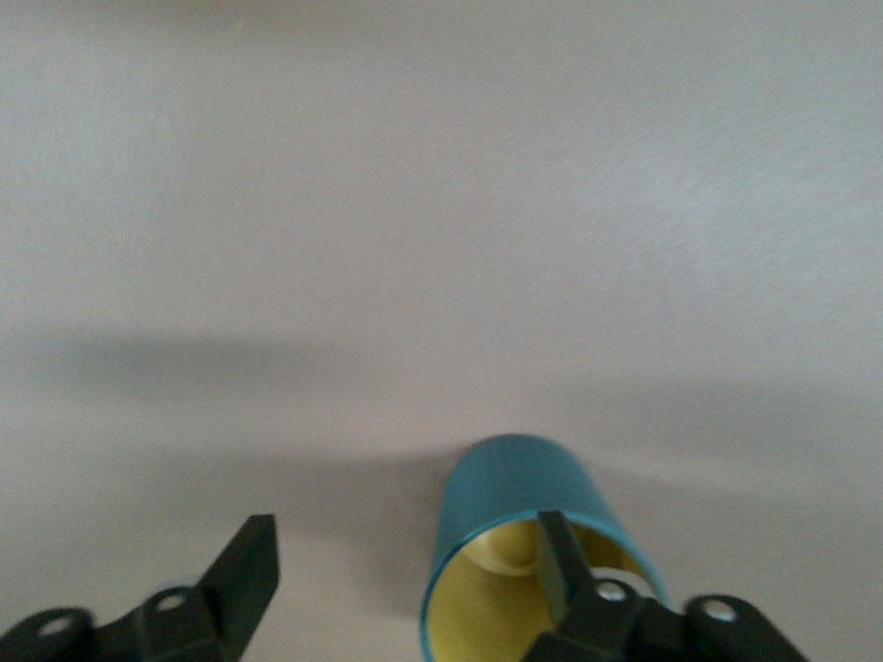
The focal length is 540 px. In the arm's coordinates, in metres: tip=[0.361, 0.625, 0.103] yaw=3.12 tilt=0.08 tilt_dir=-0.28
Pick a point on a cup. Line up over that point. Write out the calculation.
Cup: pixel (491, 545)
Spot straight below the gripper: (437, 430)
Offset right in the image ≈ 0.027 m
Offset up in the image ≈ -0.057 m
Image right, in the arm's axes = (cos(yaw), sin(yaw)) = (cos(3.12), sin(3.12)) = (-1.000, 0.022)
Image up, in the arm's axes = (-sin(yaw), cos(yaw)) = (-0.022, -1.000)
Move = offset right × image right + offset up × image up = 0.027 × (-1.000, 0.022) + (-0.057) × (-0.022, -1.000) = (-0.026, 0.058) m
Goal = tip + move = (0.361, 0.625) + (-0.026, 0.058) = (0.335, 0.683) m
Length of the move = √((-0.026)² + 0.058²) = 0.064 m
Already lined up (within 0.02 m)? 0.064 ≥ 0.02, so no
